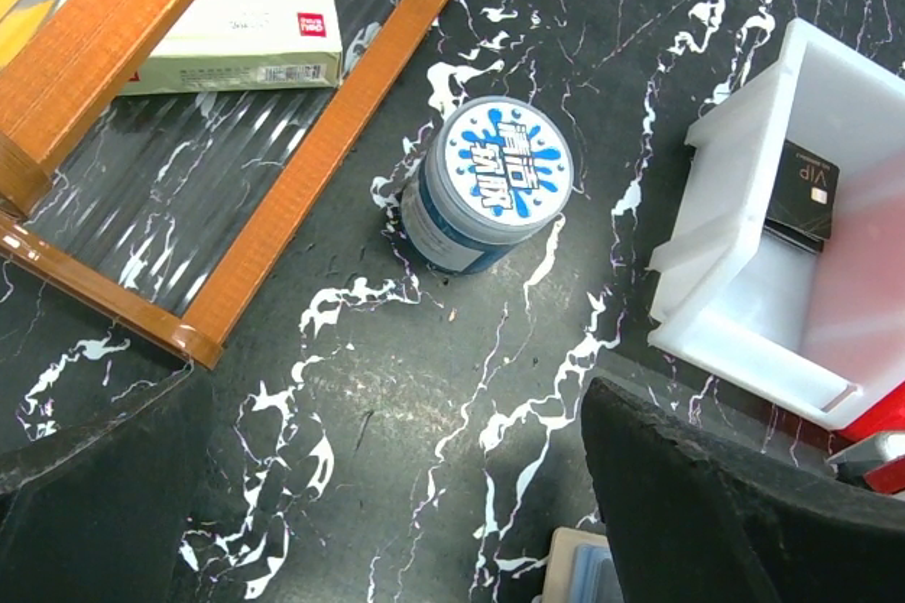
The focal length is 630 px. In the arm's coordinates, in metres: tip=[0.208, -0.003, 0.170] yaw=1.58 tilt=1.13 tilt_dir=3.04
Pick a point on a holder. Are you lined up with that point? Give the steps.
Holder: pixel (573, 597)
Spot straight below the gripper: (317, 427)
Error right in the image ≈ 0.127 m
Error up in the image ≈ -0.082 m
Image right, in the arm's axes = (cos(yaw), sin(yaw)) = (cos(1.58), sin(1.58)) = (-0.009, 1.000)
Image up, in the arm's axes = (-sin(yaw), cos(yaw)) = (-1.000, -0.009)
Move = error right × image right + error up × image up = 0.127 × (-0.009, 1.000) + (-0.082) × (-1.000, -0.009) = (0.081, 0.128) m
Goal = tip + move = (0.208, -0.003) + (0.081, 0.128) = (0.289, 0.125) m
Length of the move = √(0.081² + 0.128²) = 0.151 m
Lined up (within 0.02 m)? 0.151 ≥ 0.02, so no
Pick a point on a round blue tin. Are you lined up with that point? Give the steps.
Round blue tin: pixel (483, 191)
Spot straight below the gripper: (317, 427)
Error right in the image ≈ 0.059 m
Error up in the image ≈ 0.096 m
Image right, in the arm's axes = (cos(yaw), sin(yaw)) = (cos(1.58), sin(1.58)) = (-0.009, 1.000)
Image up, in the arm's axes = (-sin(yaw), cos(yaw)) = (-1.000, -0.009)
Move = error right × image right + error up × image up = 0.059 × (-0.009, 1.000) + 0.096 × (-1.000, -0.009) = (-0.097, 0.058) m
Goal = tip + move = (0.208, -0.003) + (-0.097, 0.058) = (0.111, 0.055) m
Length of the move = √((-0.097)² + 0.058²) = 0.113 m
Lined up (within 0.02 m)? 0.113 ≥ 0.02, so no
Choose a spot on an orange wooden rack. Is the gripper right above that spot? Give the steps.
Orange wooden rack: pixel (19, 99)
Spot straight below the gripper: (317, 427)
Error right in the image ≈ -0.089 m
Error up in the image ≈ 0.065 m
Image right, in the arm's axes = (cos(yaw), sin(yaw)) = (cos(1.58), sin(1.58)) = (-0.009, 1.000)
Image up, in the arm's axes = (-sin(yaw), cos(yaw)) = (-1.000, -0.009)
Move = error right × image right + error up × image up = -0.089 × (-0.009, 1.000) + 0.065 × (-1.000, -0.009) = (-0.064, -0.090) m
Goal = tip + move = (0.208, -0.003) + (-0.064, -0.090) = (0.144, -0.093) m
Length of the move = √((-0.064)² + (-0.090)²) = 0.110 m
Lined up (within 0.02 m)? 0.110 ≥ 0.02, so no
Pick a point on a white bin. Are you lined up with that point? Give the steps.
White bin: pixel (803, 194)
Spot straight below the gripper: (317, 427)
Error right in the image ≈ 0.287 m
Error up in the image ≈ 0.142 m
Image right, in the arm's axes = (cos(yaw), sin(yaw)) = (cos(1.58), sin(1.58)) = (-0.009, 1.000)
Image up, in the arm's axes = (-sin(yaw), cos(yaw)) = (-1.000, -0.009)
Move = error right × image right + error up × image up = 0.287 × (-0.009, 1.000) + 0.142 × (-1.000, -0.009) = (-0.145, 0.286) m
Goal = tip + move = (0.208, -0.003) + (-0.145, 0.286) = (0.063, 0.283) m
Length of the move = √((-0.145)² + 0.286²) = 0.321 m
Lined up (within 0.02 m)? 0.321 ≥ 0.02, so no
